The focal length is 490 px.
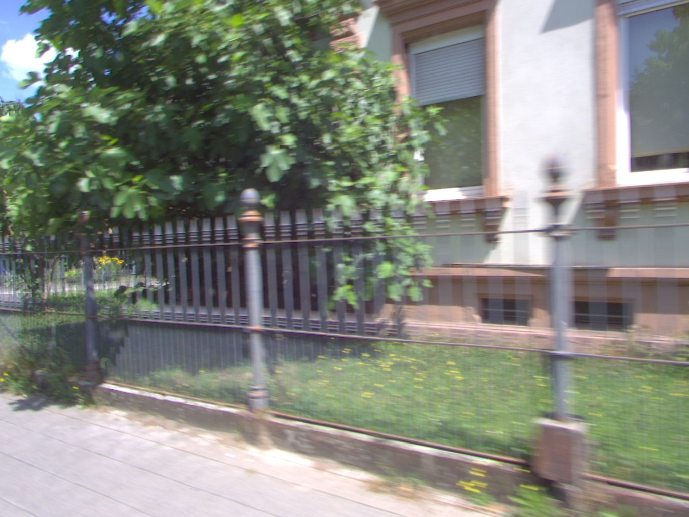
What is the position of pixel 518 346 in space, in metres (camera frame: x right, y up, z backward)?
(1.97, -0.95, -5.50)

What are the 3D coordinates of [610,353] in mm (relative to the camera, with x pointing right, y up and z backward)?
(2712, -924, -4912)

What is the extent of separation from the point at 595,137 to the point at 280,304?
4.26 meters

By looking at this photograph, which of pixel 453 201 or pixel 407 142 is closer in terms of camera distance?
pixel 453 201

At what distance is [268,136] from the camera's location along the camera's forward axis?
419 cm

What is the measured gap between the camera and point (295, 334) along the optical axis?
646cm

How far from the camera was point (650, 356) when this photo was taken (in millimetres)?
4692

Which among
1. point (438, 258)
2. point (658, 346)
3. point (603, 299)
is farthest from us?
point (438, 258)

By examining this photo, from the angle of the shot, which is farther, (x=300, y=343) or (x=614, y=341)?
(x=300, y=343)

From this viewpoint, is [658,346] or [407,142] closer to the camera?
[658,346]

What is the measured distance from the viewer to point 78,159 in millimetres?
4036

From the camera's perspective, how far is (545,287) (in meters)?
5.41

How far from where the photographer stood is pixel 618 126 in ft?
16.4

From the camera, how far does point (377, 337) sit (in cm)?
637

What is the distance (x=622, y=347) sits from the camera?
16.1ft

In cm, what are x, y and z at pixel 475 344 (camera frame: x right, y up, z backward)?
(155, -97, -576)

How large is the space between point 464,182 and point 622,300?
2.31m

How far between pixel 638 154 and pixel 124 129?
506 cm

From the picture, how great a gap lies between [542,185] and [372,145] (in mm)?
2012

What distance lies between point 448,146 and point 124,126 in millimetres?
3941

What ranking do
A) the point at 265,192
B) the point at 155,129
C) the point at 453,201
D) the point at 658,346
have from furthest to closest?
the point at 453,201, the point at 658,346, the point at 265,192, the point at 155,129

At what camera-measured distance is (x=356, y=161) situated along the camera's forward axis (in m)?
5.29

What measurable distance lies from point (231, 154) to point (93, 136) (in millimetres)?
1206
